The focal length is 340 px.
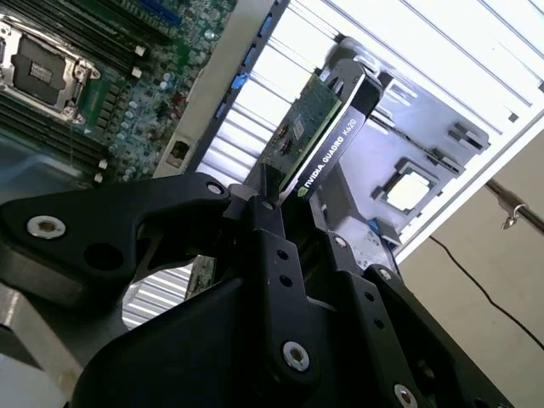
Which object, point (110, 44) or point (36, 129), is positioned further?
point (36, 129)

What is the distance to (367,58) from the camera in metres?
0.347

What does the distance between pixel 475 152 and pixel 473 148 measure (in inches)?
1.30

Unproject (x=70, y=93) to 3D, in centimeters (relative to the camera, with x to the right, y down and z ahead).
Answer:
(-20.7, -11.4, 34.4)

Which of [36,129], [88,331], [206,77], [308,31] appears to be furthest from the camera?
[36,129]

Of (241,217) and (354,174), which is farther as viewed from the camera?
(354,174)

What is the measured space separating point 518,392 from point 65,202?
9.932 feet

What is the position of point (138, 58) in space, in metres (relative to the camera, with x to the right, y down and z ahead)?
(-0.130, -0.142, 0.326)

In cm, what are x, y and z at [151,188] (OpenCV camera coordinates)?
(-3.3, -0.4, 9.2)

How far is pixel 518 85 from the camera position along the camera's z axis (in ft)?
1.218

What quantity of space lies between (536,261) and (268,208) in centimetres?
202.1

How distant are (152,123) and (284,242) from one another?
316 millimetres

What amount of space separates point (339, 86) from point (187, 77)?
0.829ft

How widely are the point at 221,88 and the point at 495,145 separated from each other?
1.205 ft

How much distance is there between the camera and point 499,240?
155.6 cm

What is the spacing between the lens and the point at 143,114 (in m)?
0.360

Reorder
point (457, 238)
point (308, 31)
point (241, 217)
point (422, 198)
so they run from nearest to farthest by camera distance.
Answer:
1. point (241, 217)
2. point (308, 31)
3. point (422, 198)
4. point (457, 238)

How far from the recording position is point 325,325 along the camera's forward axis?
0.271 feet

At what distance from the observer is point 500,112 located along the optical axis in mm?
386

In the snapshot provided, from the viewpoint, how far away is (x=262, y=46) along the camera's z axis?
33.4 cm

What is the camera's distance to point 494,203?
4.733 feet

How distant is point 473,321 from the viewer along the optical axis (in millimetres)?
1848
